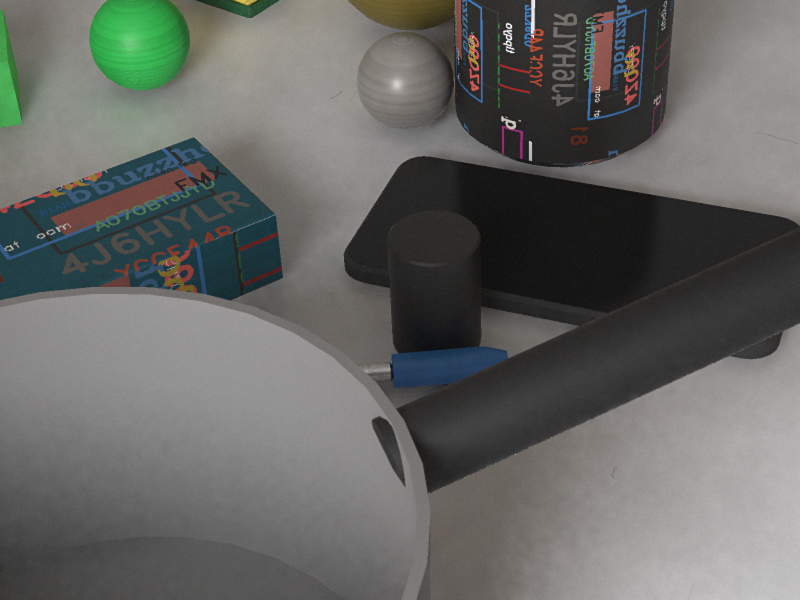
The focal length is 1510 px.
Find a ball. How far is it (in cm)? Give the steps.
Position in the image: (405, 81)
Endpoints: (405, 32), (405, 129)
Apparent size = 129 - 32 = 97 px
Actual size ~ 3.9 cm
Depth = focal length * actual size / apparent size = 1510 * 3.9 / 97 = 60.7 cm
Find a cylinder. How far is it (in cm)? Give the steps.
Position in the image: (435, 282)
Endpoints: (432, 210), (439, 349)
Apparent size = sqrt((439 - 432)**2 + (349 - 210)**2) = 139 px
Actual size ~ 4.6 cm
Depth = focal length * actual size / apparent size = 1510 * 4.6 / 139 = 50.0 cm
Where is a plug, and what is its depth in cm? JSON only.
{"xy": [434, 366], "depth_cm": 49.6}
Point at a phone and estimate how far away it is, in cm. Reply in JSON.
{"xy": [563, 238], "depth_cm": 55.0}
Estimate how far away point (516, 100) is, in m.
0.579
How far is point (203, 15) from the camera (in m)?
0.709
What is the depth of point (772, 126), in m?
0.617
